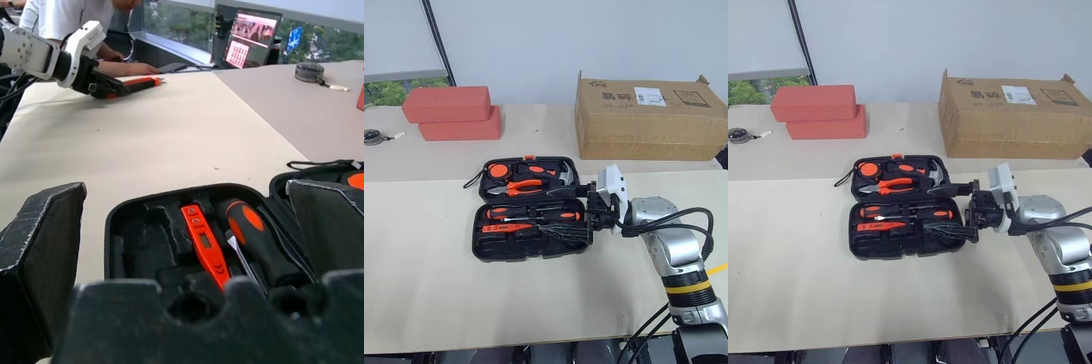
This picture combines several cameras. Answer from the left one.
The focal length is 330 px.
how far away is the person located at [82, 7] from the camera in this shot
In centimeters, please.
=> It's roughly 91.8 cm from the lens.
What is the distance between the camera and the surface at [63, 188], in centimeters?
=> I'd say 8.5 cm.
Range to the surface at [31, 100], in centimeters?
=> Depth: 59.4 cm.
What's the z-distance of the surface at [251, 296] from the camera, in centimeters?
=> Looks like 4.9 cm.
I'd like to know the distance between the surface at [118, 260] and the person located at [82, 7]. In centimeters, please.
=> approx 91.4 cm
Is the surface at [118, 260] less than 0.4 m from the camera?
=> yes
